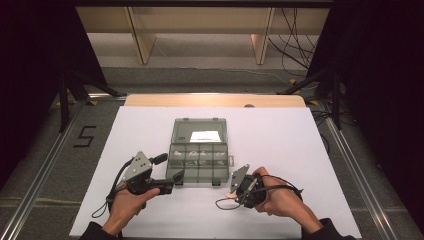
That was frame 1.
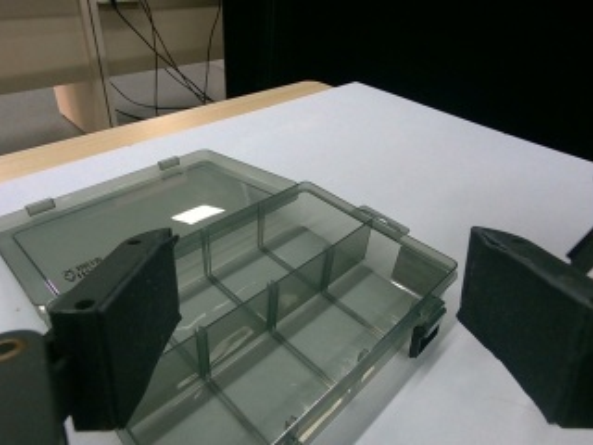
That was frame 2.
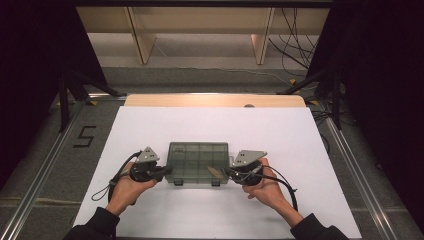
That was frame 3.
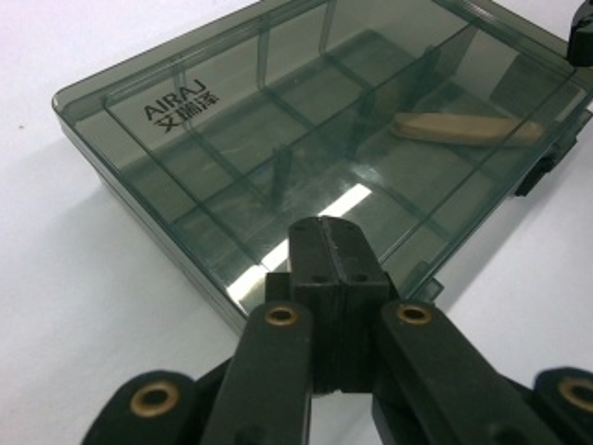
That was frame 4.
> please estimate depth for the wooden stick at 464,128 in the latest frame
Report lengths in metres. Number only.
0.218
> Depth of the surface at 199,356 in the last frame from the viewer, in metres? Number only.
0.144
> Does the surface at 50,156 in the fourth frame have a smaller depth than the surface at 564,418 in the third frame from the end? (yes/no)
No
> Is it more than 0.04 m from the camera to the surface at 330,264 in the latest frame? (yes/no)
Yes
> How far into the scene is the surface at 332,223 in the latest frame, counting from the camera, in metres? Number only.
0.113
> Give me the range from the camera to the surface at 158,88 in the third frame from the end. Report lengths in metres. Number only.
2.017
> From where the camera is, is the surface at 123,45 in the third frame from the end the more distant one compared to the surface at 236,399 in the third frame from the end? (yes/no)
Yes
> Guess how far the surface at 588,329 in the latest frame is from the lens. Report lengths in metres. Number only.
0.167
